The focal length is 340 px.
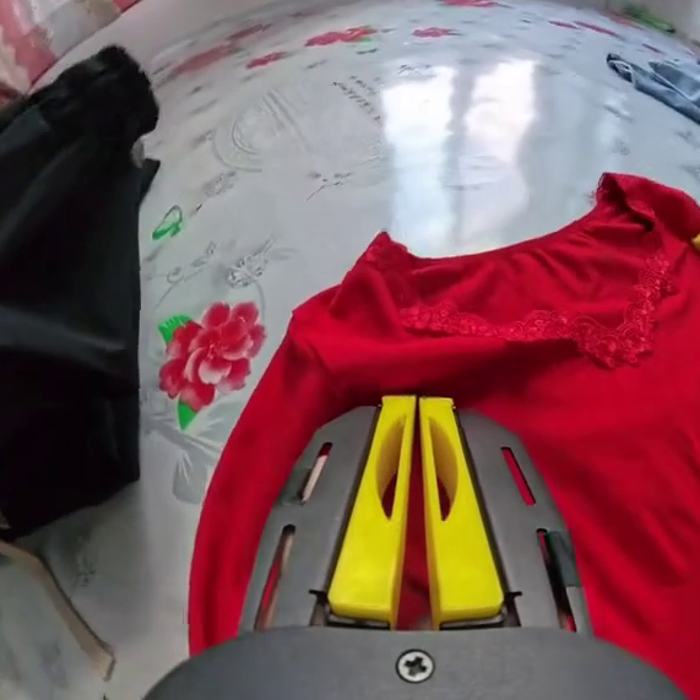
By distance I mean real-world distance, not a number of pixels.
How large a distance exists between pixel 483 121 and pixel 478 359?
0.32m

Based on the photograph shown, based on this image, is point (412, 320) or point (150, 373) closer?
point (412, 320)

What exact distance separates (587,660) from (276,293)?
26.4 cm

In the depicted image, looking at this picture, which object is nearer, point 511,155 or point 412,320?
point 412,320

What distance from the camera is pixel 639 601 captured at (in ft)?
0.34

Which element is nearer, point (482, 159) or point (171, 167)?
point (482, 159)

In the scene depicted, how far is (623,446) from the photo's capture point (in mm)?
144

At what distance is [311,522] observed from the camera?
0.07 m

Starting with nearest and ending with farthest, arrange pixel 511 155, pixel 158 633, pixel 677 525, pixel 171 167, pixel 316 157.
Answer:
1. pixel 677 525
2. pixel 158 633
3. pixel 511 155
4. pixel 316 157
5. pixel 171 167

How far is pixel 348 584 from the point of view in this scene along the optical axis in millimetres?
60

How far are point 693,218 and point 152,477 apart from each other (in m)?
0.48

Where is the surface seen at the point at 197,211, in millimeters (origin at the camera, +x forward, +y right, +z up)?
(343, -165, 148)

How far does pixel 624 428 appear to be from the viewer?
149 mm

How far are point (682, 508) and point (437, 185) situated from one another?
30.9 cm

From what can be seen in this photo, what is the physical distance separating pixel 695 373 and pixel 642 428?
0.07 meters

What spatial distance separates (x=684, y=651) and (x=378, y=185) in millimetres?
420

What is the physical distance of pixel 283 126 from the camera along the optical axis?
1.306ft

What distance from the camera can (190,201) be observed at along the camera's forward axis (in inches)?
14.10

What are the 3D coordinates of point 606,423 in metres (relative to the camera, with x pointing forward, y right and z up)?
(0.153, 0.141, -0.038)

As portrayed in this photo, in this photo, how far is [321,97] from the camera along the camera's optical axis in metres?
0.43

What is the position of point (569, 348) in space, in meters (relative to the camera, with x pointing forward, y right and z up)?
(0.177, 0.129, 0.004)

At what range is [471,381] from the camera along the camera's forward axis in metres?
0.18

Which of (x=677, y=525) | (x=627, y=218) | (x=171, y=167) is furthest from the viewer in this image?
(x=171, y=167)
